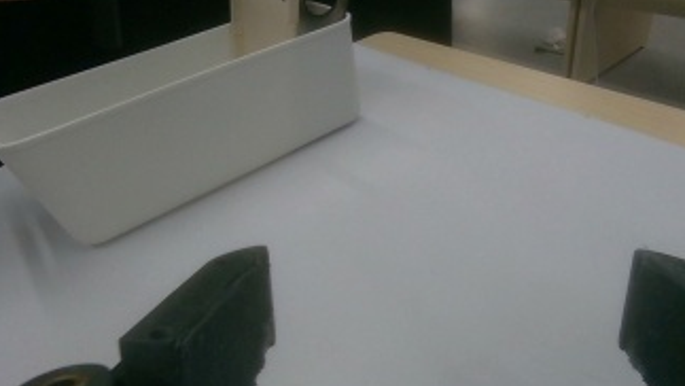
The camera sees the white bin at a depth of 32.0 cm.
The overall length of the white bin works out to 25.5 cm.
